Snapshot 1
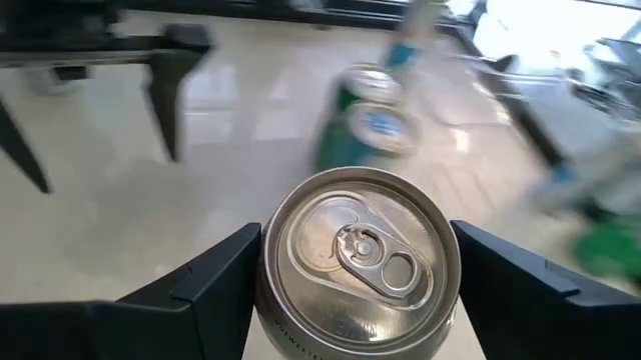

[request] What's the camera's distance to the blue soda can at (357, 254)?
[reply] 9.1cm
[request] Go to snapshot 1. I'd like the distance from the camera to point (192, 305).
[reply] 5.9cm
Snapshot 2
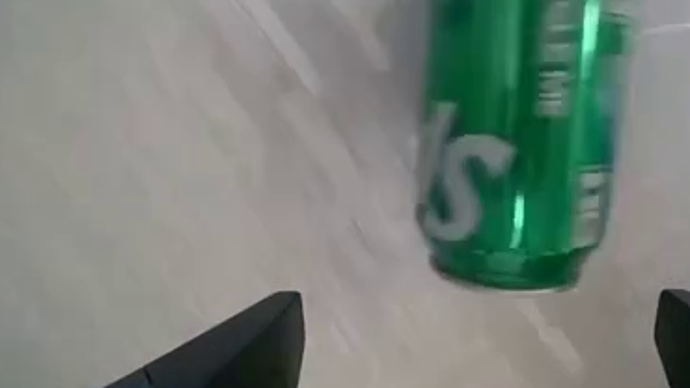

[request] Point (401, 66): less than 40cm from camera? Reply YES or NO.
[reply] YES
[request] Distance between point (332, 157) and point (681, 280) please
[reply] 15.5cm
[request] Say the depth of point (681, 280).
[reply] 23.8cm
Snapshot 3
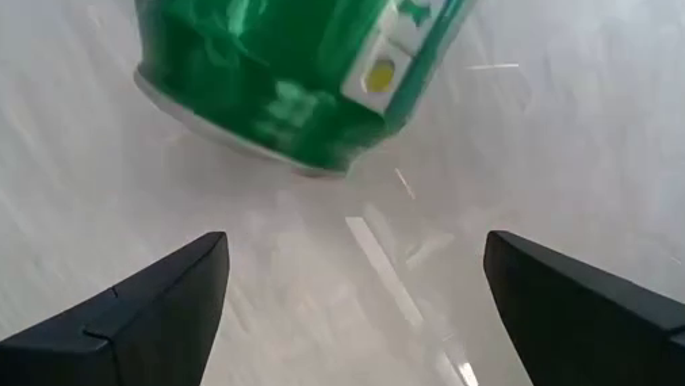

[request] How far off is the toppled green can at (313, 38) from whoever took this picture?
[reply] 7.1cm
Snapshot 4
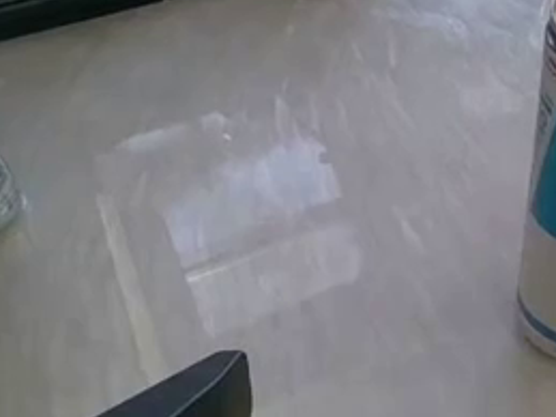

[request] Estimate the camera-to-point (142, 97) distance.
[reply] 44.0cm
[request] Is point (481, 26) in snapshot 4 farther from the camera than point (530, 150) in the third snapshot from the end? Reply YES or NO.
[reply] YES
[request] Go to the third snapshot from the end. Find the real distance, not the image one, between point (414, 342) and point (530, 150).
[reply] 13.5cm
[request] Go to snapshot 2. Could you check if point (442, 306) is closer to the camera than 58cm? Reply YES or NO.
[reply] YES
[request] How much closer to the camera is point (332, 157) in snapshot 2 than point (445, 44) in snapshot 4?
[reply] 18.8cm
